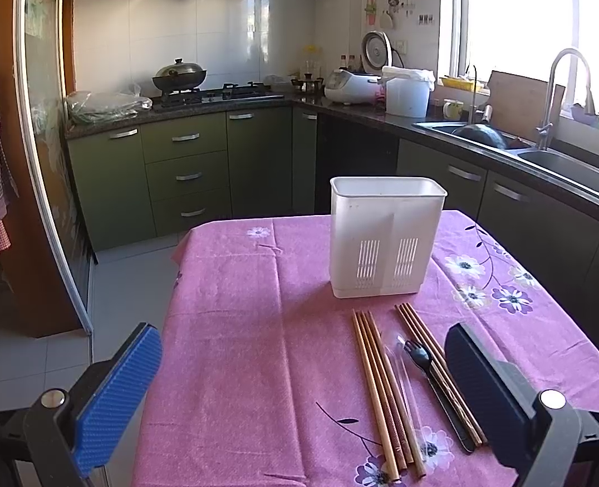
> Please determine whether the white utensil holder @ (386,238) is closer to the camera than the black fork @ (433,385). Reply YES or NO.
NO
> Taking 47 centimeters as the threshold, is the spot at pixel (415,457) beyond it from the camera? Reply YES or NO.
NO
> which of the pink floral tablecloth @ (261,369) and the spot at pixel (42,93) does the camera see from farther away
the spot at pixel (42,93)
